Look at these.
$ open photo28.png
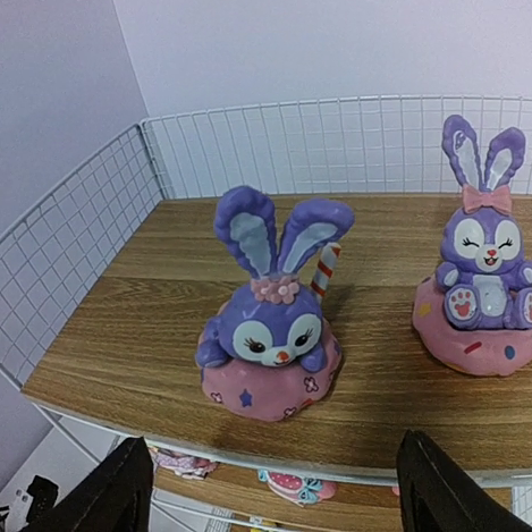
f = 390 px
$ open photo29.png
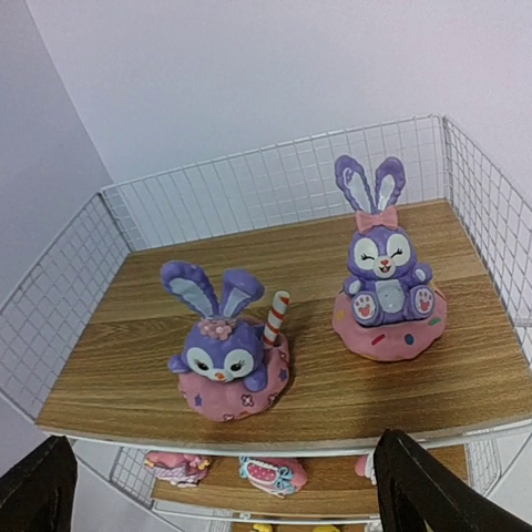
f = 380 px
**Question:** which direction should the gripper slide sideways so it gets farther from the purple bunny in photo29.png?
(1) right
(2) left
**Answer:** 2

